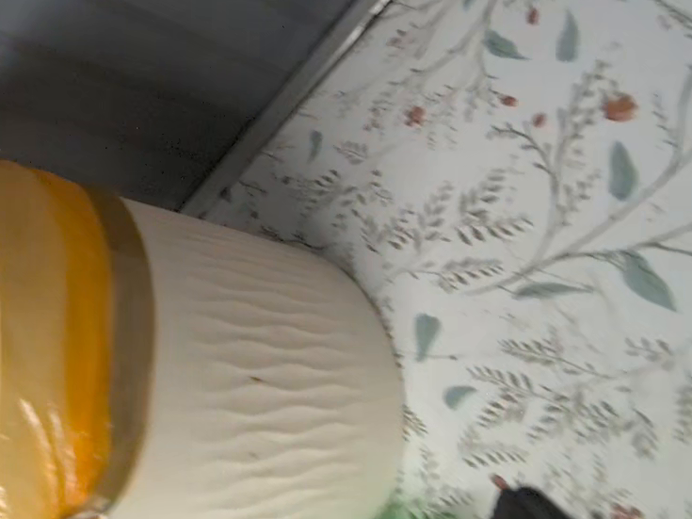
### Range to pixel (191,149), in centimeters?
Pixel (191,149) sits about 59.5 cm away.

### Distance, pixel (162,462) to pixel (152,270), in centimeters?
Around 8.3 cm, point to point.

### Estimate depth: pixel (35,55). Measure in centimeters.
41.9 cm, roughly.

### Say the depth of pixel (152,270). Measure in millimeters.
306 mm or so.

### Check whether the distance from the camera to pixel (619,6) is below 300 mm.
no

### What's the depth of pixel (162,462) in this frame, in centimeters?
I'd estimate 27.8 cm.

